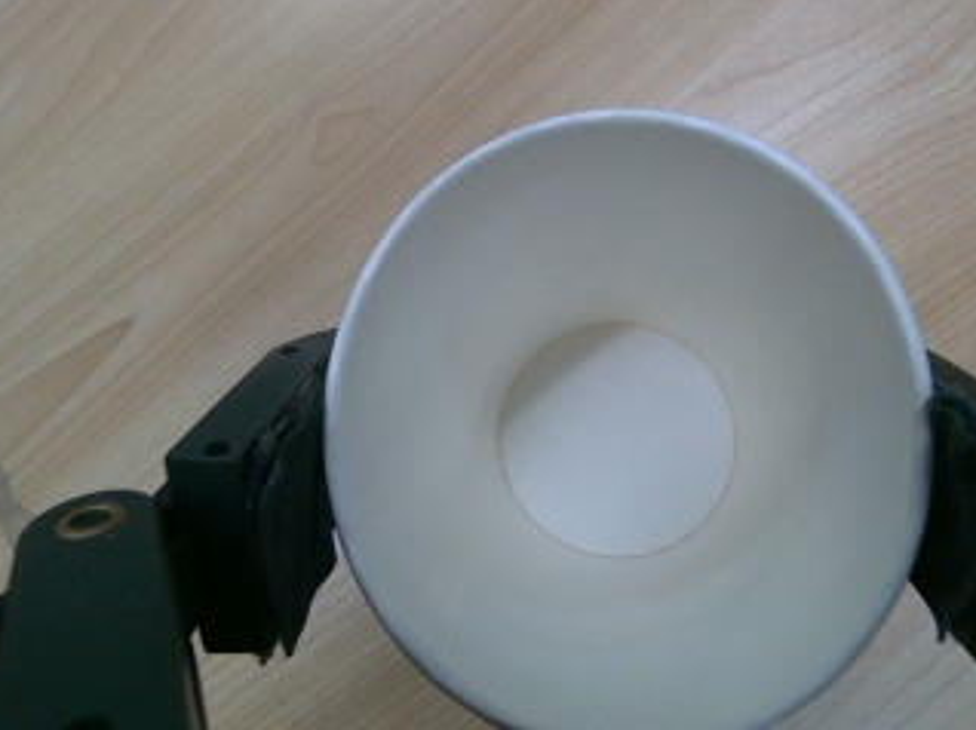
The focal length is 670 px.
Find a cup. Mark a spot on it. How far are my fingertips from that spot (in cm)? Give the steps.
Where the fingertips would meet: at (583, 373), depth ≈ 11.2 cm
Cup: at (627, 440), depth ≈ 14.4 cm
Forward = object depth − fingertip depth = 14.4 − 11.2 = 3.2 cm
Right of the fingertips ≈ 1.2 cm
Down from the fingertips ≈ 1.5 cm
Straight-line distance = √(forward² + right² + down²) = √(3.2² + 1.2² + 1.5²) = 3.7 cm
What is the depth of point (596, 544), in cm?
13.7
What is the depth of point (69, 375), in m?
0.172
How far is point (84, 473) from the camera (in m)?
0.167
